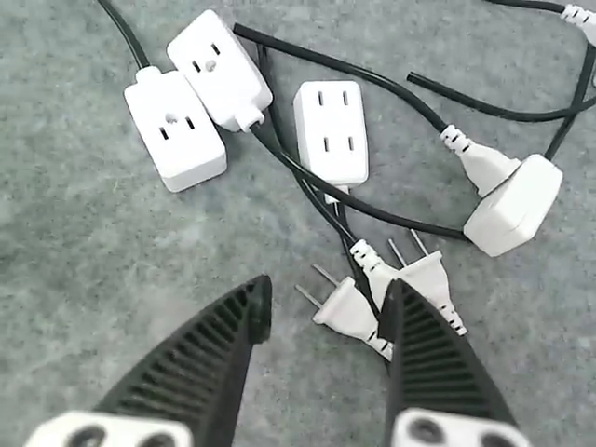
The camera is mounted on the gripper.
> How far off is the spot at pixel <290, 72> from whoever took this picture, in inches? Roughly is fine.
9 inches
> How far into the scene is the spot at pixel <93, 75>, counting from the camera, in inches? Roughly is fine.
8 inches
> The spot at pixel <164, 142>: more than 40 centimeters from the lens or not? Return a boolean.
false
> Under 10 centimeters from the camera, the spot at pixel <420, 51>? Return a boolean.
false
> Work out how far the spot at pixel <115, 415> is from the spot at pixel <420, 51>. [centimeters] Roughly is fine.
25 centimeters
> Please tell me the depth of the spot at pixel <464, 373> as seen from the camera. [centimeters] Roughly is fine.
9 centimeters
